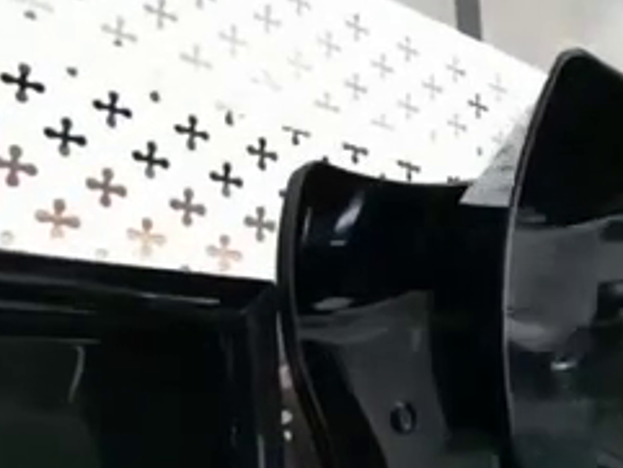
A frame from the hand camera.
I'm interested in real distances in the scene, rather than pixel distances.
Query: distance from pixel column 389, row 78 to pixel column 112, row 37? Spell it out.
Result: eight centimetres
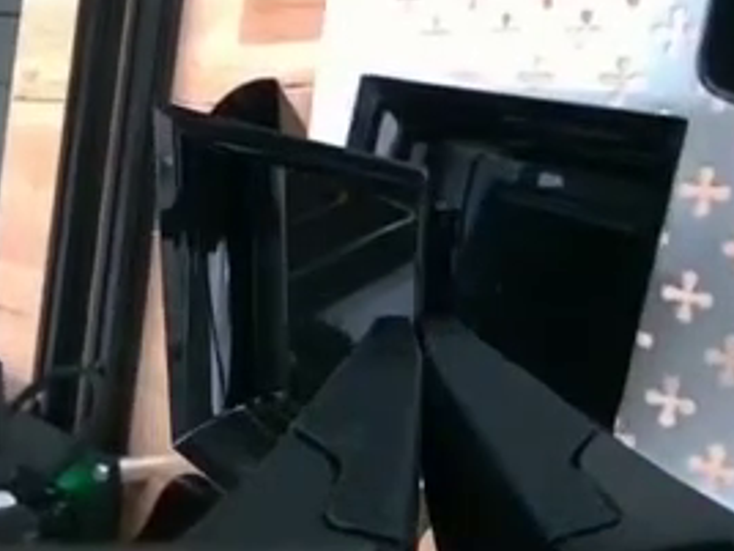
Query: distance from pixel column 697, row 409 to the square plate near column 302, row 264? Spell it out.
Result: six centimetres
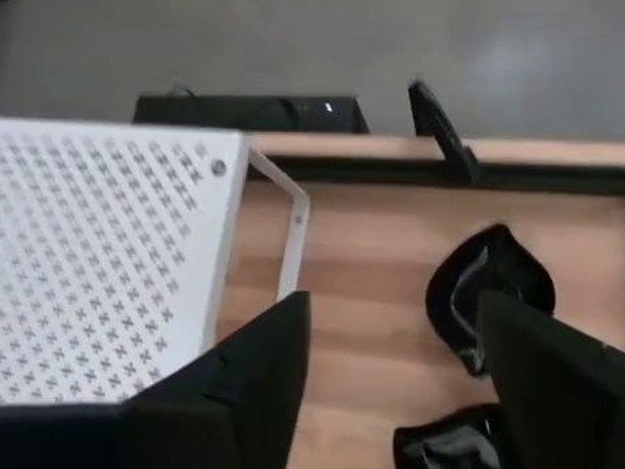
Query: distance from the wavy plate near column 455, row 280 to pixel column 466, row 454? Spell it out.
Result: twelve centimetres
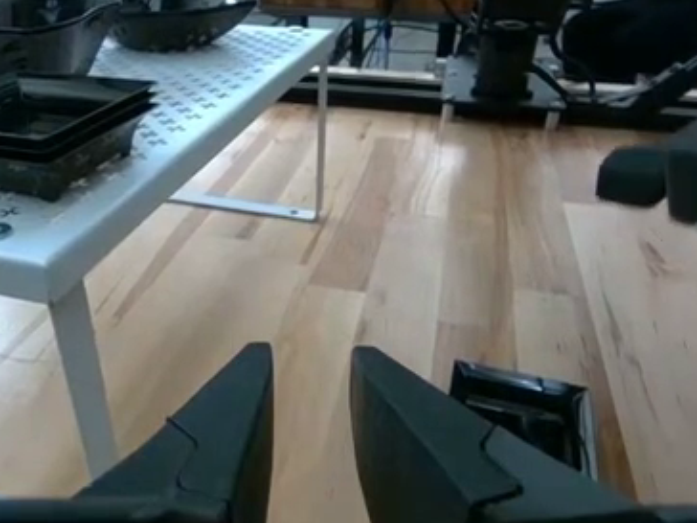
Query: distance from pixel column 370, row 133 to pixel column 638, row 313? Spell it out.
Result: thirty-five centimetres
